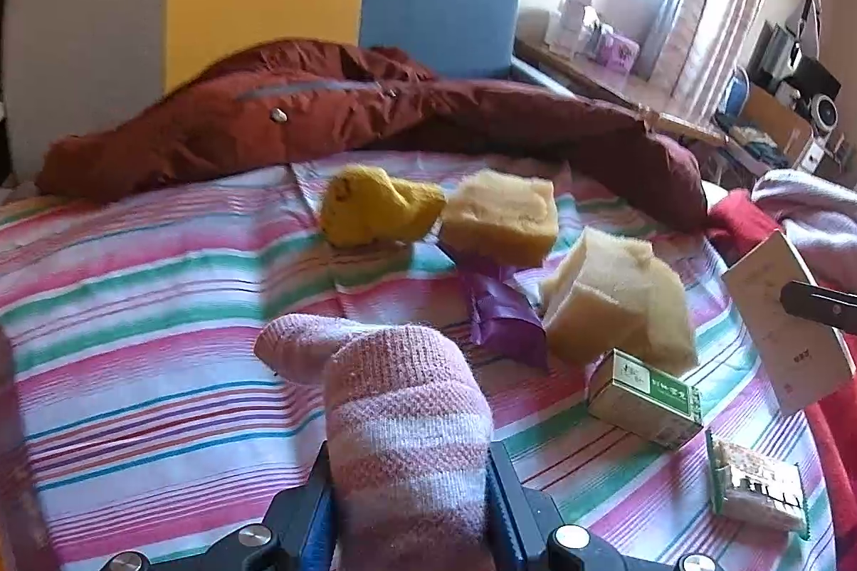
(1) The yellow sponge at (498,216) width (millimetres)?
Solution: approx. 70 mm
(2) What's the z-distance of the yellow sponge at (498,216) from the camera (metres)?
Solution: approx. 0.253 m
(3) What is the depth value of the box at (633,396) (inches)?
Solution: approx. 8.7 in
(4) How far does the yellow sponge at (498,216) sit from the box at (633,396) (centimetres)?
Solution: approx. 13.1 cm
